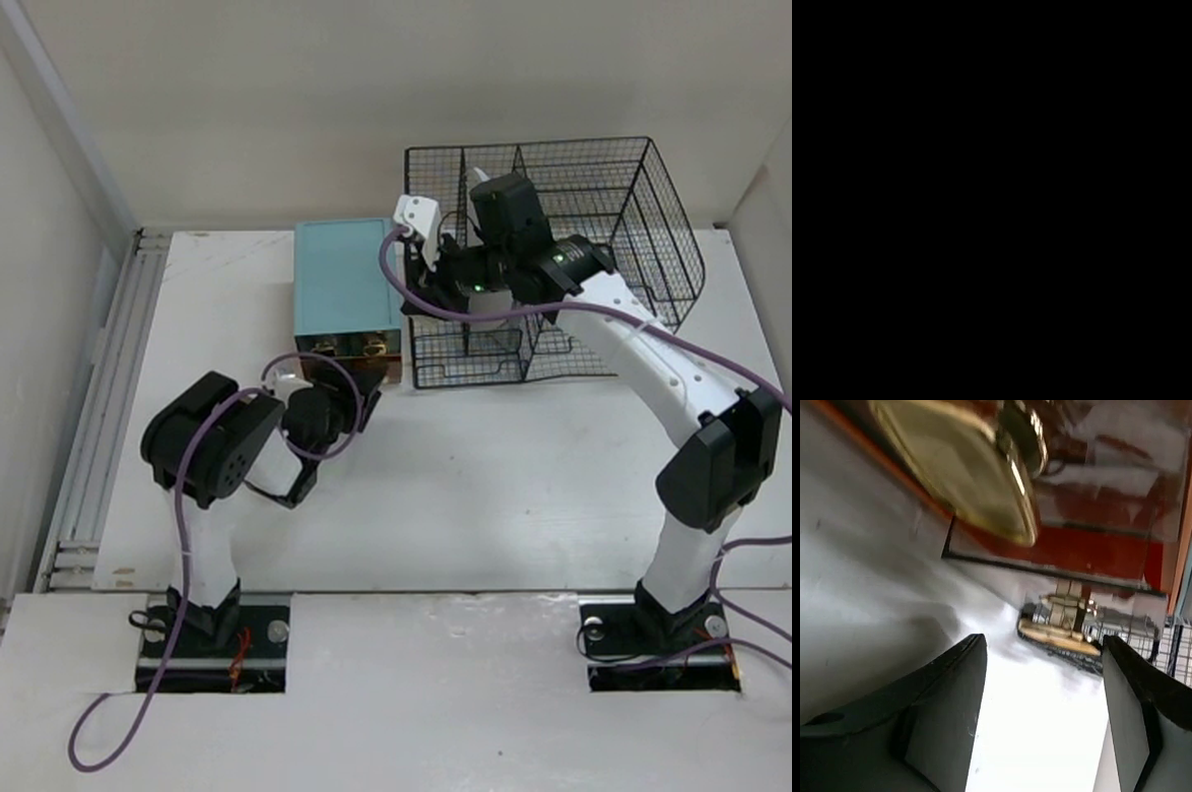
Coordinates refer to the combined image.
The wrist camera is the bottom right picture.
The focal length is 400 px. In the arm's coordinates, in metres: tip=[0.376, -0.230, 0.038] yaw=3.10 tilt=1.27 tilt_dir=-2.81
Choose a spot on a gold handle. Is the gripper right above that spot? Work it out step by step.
Gold handle: pixel (1069, 629)
Going straight down, the gripper lands at: (967, 627)
Offset right in the image ≈ 0.007 m
Offset up in the image ≈ 0.003 m
Image right, in the arm's axes = (cos(yaw), sin(yaw)) = (cos(3.10), sin(3.10)) = (-0.999, 0.042)
Image up, in the arm's axes = (-sin(yaw), cos(yaw)) = (-0.042, -0.999)
Move = offset right · image right + offset up · image up = 0.007 · (-0.999, 0.042) + 0.003 · (-0.042, -0.999) = (-0.007, -0.003) m
New position = tip + move = (0.376, -0.230) + (-0.007, -0.003) = (0.369, -0.233) m
Distance to move = √((-0.007)² + (-0.003)²) = 0.008 m
Lined up (within 0.02 m)? 0.008 < 0.02, so yes
